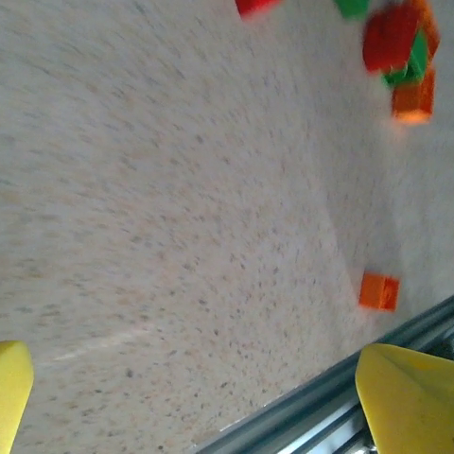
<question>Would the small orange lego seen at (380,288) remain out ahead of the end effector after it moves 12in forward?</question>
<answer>No.</answer>
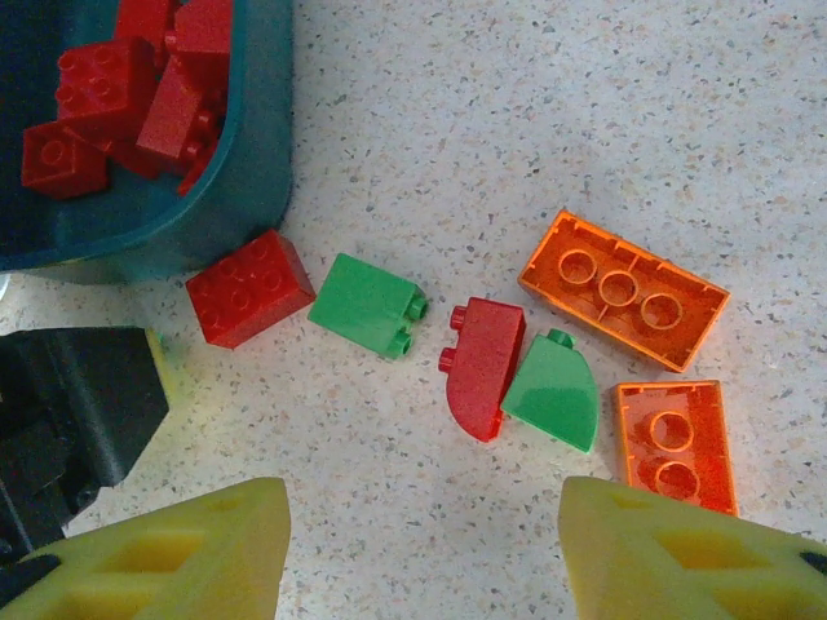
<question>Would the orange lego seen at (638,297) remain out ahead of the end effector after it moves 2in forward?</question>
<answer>Yes.</answer>
